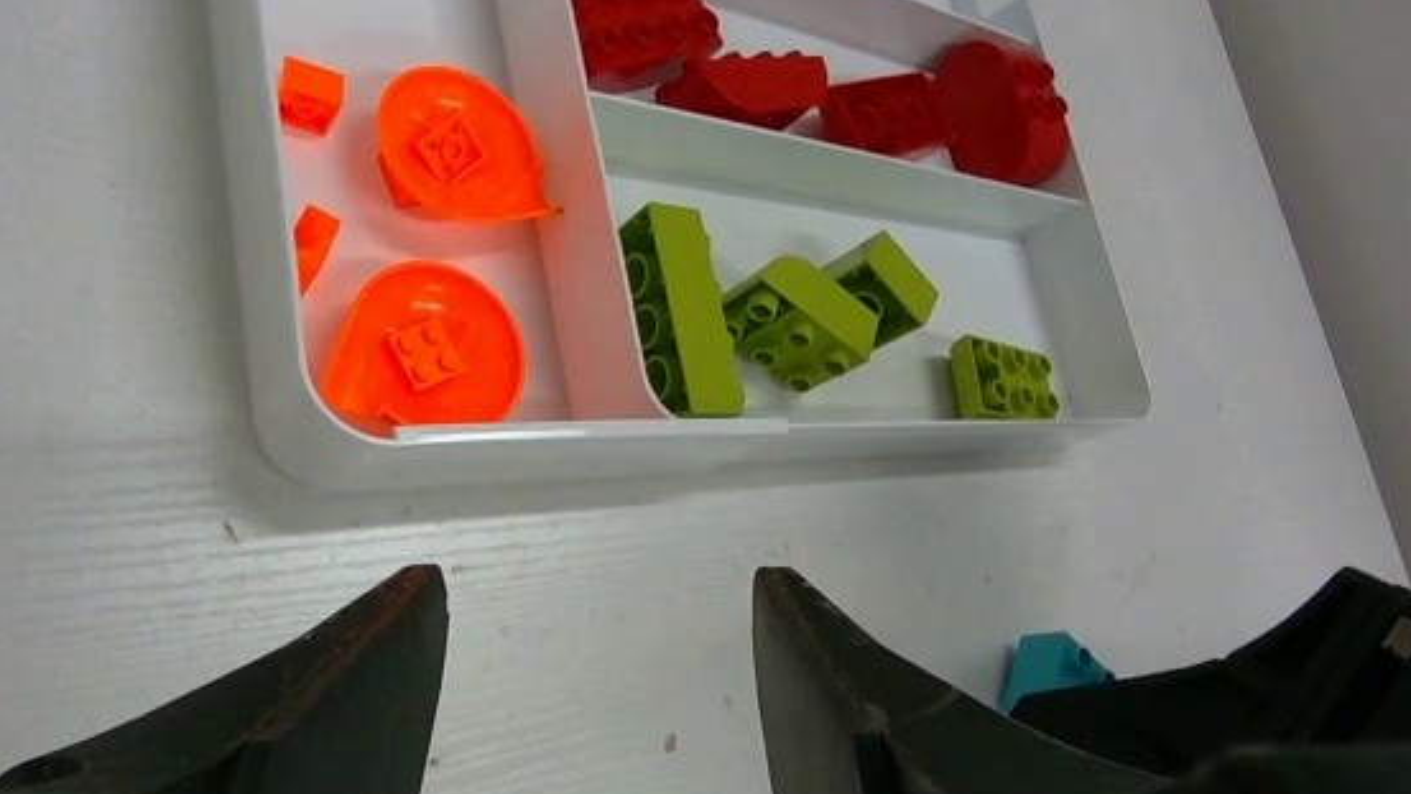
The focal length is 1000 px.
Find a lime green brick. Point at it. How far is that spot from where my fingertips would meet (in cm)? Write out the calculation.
Where the fingertips would meet: pixel (612, 587), depth: about 14.9 cm
Lime green brick: pixel (794, 322), depth: about 31.2 cm
Forward = object depth - fingertip depth = 31.2 - 14.9 = 16.3 cm
Right of the fingertips: about 5.1 cm
Down from the fingertips: about -6.5 cm
Total distance = sqrt(forward^2 + right^2 + down^2) = sqrt(16.3^2 + 5.1^2 + (-6.5)^2) = 18.3 cm
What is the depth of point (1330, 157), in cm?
66.6
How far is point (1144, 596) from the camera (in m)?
0.44
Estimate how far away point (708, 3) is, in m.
0.37
